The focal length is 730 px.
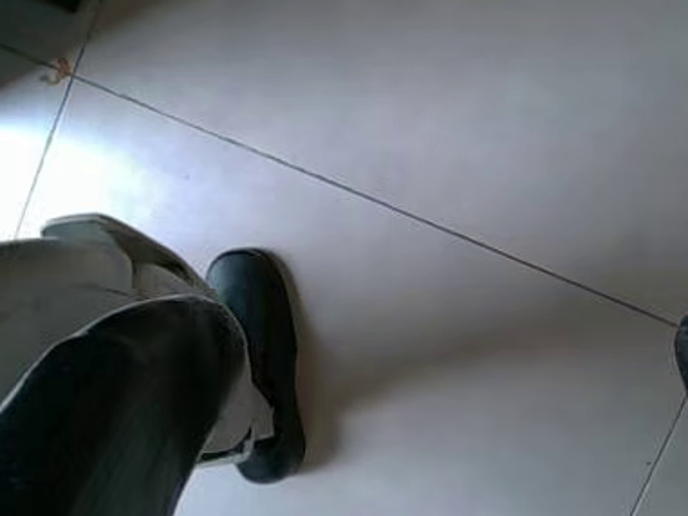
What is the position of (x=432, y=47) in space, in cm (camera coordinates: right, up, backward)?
(7.9, 18.7, -64.4)

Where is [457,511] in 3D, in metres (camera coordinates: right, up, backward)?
(0.106, -0.236, -0.676)

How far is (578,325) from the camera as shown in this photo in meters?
0.652

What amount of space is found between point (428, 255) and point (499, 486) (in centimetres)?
22.5

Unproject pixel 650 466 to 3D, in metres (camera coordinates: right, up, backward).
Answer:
(0.283, -0.193, -0.660)

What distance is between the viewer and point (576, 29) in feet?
2.080

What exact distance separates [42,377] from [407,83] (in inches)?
23.80

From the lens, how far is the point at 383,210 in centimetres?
65.6

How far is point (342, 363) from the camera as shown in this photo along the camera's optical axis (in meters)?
0.671

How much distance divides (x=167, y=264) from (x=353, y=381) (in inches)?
11.96

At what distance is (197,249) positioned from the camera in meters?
0.676

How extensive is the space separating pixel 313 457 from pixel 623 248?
1.123ft

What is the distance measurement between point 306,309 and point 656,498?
1.212 ft

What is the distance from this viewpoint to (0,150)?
2.249 ft

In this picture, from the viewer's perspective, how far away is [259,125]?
662 mm

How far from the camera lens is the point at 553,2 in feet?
2.082

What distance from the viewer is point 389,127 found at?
2.136 ft

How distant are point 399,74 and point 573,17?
16.2 cm
